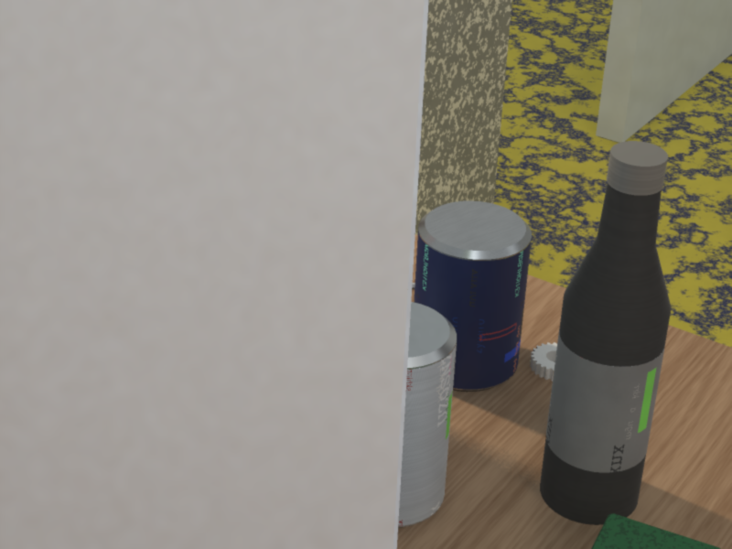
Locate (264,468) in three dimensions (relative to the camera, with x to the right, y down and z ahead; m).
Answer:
(-0.042, 0.081, 0.585)

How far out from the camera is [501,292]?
0.907 meters

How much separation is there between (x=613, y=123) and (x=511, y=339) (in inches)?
82.61

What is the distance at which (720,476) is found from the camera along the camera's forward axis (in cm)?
88.1

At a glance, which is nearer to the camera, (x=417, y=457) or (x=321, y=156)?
(x=321, y=156)

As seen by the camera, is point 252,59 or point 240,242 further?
point 240,242

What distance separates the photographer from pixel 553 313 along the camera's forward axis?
40.72 inches

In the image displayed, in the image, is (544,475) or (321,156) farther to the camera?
(544,475)

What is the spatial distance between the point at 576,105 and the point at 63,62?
2.732 metres

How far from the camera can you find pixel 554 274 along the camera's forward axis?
2.510 meters

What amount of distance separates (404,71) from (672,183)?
94.57 inches

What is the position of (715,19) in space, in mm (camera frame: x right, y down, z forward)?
(797, -582, 3220)

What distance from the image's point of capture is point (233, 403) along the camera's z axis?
565 mm

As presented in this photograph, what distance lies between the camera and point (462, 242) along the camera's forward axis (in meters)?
0.899

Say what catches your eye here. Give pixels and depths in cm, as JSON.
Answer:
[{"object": "bottle", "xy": [609, 349], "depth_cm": 77.3}]

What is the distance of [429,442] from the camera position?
2.624ft

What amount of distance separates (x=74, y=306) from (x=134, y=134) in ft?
0.243

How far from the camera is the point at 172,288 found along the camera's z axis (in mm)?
531
